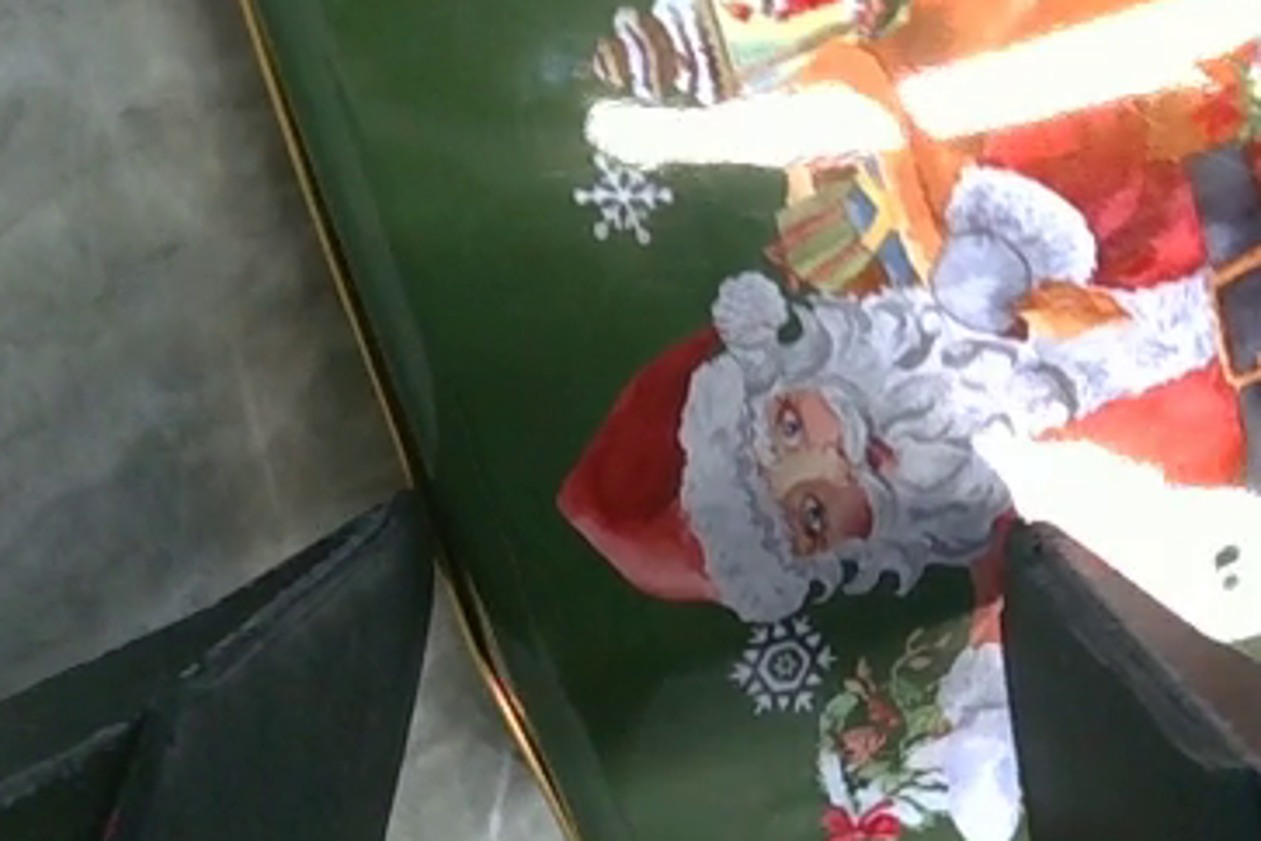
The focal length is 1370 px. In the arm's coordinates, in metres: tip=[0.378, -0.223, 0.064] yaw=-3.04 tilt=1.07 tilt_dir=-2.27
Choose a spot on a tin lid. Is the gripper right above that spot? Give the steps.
Tin lid: at (1054, 234)
Where the gripper would land: (716, 542)
Offset right in the image ~ 0.023 m
Offset up in the image ~ 0.034 m
Image right, in the arm's axes = (cos(yaw), sin(yaw)) = (cos(-3.04), sin(-3.04)) = (-0.995, -0.101)
Image up, in the arm's axes = (-sin(yaw), cos(yaw)) = (0.101, -0.995)
Move = offset right * image right + offset up * image up = 0.023 * (-0.995, -0.101) + 0.034 * (0.101, -0.995) = (-0.019, -0.036) m
New position = tip + move = (0.378, -0.223) + (-0.019, -0.036) = (0.359, -0.259) m
Distance to move = sqrt((-0.019)**2 + (-0.036)**2) = 0.041 m
Lined up (within 0.02 m)? 0.041 >= 0.02, so no
